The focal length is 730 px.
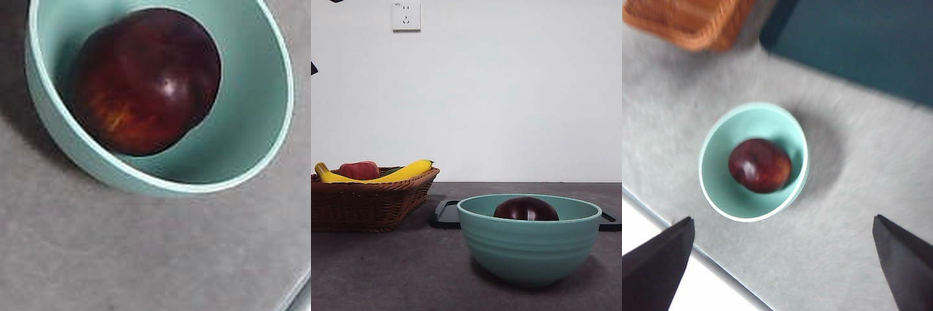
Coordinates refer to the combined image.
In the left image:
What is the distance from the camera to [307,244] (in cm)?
36.8

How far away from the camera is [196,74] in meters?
0.30

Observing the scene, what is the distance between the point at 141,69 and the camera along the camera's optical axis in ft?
0.97

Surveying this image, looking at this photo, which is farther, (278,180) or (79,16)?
(278,180)

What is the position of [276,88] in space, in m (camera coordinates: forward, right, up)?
(0.330, 0.055, 0.030)

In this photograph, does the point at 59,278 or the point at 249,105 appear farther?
the point at 249,105

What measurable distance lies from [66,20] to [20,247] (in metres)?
0.10

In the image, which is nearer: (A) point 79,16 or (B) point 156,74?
(B) point 156,74

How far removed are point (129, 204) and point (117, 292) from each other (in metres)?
0.04

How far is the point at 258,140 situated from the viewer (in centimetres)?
31.8

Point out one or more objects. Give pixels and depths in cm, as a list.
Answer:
- teal bowl [242,149]: 32.0 cm

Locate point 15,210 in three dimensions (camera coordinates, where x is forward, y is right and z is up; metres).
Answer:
(0.307, -0.058, -0.023)

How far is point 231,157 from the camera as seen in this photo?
31.9 cm

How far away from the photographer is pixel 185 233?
0.34 m

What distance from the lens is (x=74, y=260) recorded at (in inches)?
12.22

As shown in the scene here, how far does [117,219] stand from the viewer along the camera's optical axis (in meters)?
0.33

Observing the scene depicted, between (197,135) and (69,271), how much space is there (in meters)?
0.09

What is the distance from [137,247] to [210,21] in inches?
4.44
